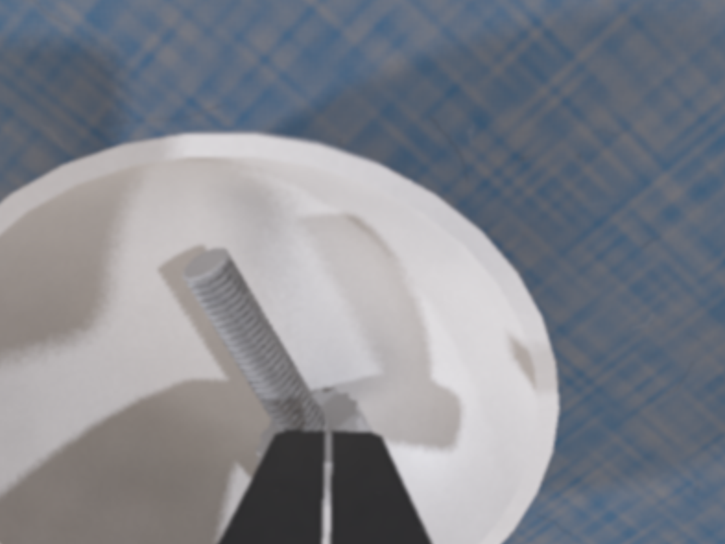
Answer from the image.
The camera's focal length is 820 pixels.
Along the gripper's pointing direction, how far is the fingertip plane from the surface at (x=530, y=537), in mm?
39 millimetres.

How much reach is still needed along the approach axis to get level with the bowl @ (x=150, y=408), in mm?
32 millimetres.

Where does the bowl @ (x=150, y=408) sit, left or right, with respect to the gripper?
Left.

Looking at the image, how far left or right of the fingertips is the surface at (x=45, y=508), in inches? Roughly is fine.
Left by 2 inches.

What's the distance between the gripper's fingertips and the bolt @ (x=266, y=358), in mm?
21 millimetres.

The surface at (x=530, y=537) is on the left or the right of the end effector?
Right.

